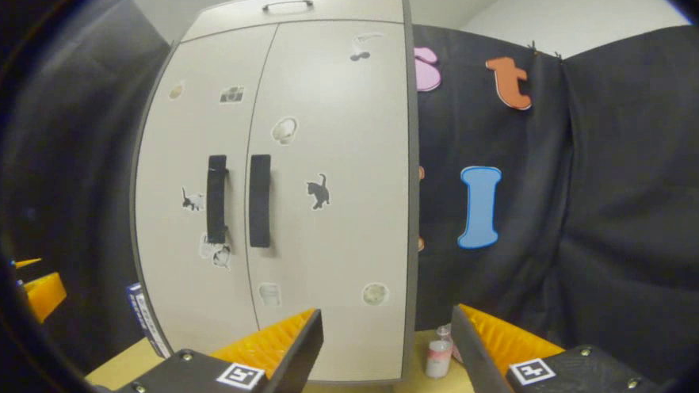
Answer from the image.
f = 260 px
what depth is pixel (280, 333) at about 11.4 cm
How far does the small pink bottle at (439, 356) lie from the point of view of this shot? about 49.3 cm
Give me the range from the camera to the beige double-door shoe cabinet at (336, 150). about 38.7 cm
Pixel (261, 276) vs pixel (298, 339), which is nearer the lens? pixel (298, 339)
Distance of pixel (593, 186) from the lens? about 58.2 cm
For this image, determine the depth of pixel (294, 265). about 39.1 cm
